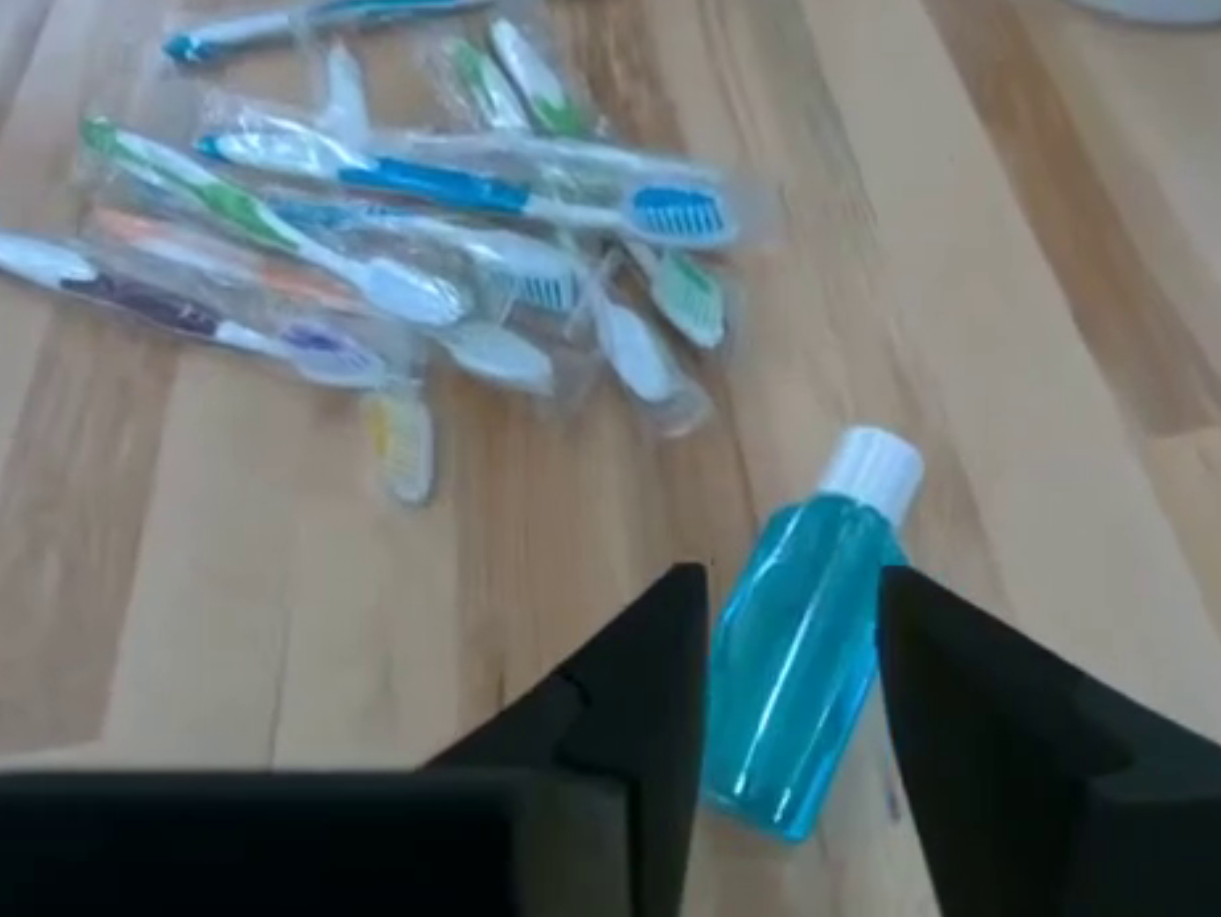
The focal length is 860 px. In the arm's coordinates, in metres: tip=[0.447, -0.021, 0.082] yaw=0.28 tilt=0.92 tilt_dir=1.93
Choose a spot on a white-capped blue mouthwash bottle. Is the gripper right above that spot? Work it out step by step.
White-capped blue mouthwash bottle: at (791, 677)
Spot straight below the gripper: (799, 732)
Gap right in the picture ~ -0.001 m
Gap up in the picture ~ 0.010 m
Picture right, in the arm's axes = (cos(yaw), sin(yaw)) = (cos(0.28), sin(0.28)) = (0.961, 0.276)
Picture up, in the arm's axes = (-sin(yaw), cos(yaw)) = (-0.276, 0.961)
Move = gap right * picture right + gap up * picture up = -0.001 * (0.961, 0.276) + 0.010 * (-0.276, 0.961) = (-0.004, 0.009) m
New position = tip + move = (0.447, -0.021) + (-0.004, 0.009) = (0.443, -0.012) m
Length of the move = sqrt((-0.004)**2 + 0.009**2) = 0.010 m
Lined up (within 0.02 m)? 0.010 < 0.02, so yes
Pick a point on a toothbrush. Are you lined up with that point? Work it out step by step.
Toothbrush: at (403, 292)
Spot straight below the gripper: (799, 732)
Gap right in the picture ~ -0.099 m
Gap up in the picture ~ 0.114 m
Picture right, in the arm's axes = (cos(yaw), sin(yaw)) = (cos(0.28), sin(0.28)) = (0.961, 0.276)
Picture up, in the arm's axes = (-sin(yaw), cos(yaw)) = (-0.276, 0.961)
Move = gap right * picture right + gap up * picture up = -0.099 * (0.961, 0.276) + 0.114 * (-0.276, 0.961) = (-0.127, 0.082) m
New position = tip + move = (0.447, -0.021) + (-0.127, 0.082) = (0.320, 0.061) m
Length of the move = sqrt((-0.127)**2 + 0.082**2) = 0.151 m
Lined up (within 0.02 m)? 0.151 >= 0.02, so no
